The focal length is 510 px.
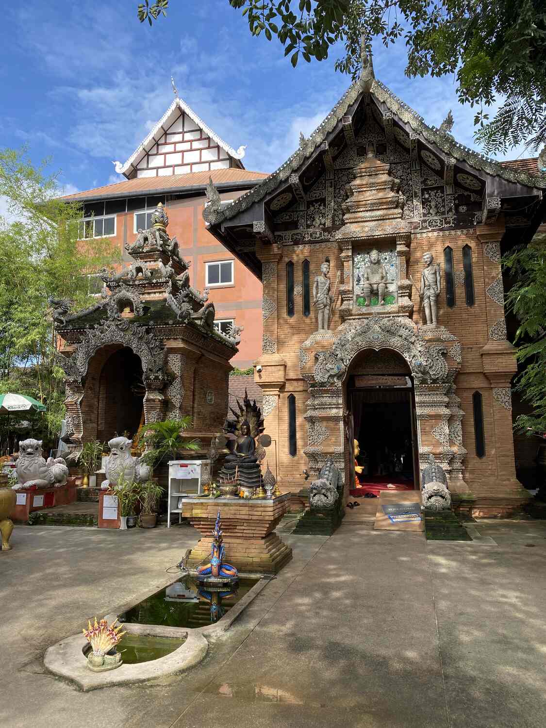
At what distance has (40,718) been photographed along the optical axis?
3.20 metres

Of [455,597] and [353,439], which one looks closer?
[455,597]

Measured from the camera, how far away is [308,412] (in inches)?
460

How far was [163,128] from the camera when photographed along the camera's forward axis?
2892 centimetres

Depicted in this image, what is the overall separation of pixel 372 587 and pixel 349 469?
6424mm

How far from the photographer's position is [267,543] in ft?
22.6

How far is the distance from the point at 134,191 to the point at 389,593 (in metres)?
25.0

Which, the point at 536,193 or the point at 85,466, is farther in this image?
the point at 85,466

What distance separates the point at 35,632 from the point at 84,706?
5.40 ft

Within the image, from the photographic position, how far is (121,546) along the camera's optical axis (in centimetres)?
850

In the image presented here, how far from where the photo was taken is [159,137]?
2931 centimetres

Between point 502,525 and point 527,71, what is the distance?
26.3 ft

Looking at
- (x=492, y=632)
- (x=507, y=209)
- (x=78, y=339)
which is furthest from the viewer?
(x=78, y=339)

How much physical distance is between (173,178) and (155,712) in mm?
27636

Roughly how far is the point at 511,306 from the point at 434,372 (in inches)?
132

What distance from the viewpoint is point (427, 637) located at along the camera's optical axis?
450 centimetres

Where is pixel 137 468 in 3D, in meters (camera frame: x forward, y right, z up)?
(10.87, -2.90, -2.24)

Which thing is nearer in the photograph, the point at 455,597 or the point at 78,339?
the point at 455,597

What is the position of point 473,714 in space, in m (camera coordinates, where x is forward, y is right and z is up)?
(3.29, 1.30, -2.27)

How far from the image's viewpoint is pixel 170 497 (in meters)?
10.3

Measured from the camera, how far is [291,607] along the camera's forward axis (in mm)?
5289

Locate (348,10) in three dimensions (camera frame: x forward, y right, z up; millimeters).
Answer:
(5129, 765, 3568)

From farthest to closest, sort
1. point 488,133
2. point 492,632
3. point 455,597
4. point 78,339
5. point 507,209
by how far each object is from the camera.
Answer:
point 78,339
point 507,209
point 488,133
point 455,597
point 492,632
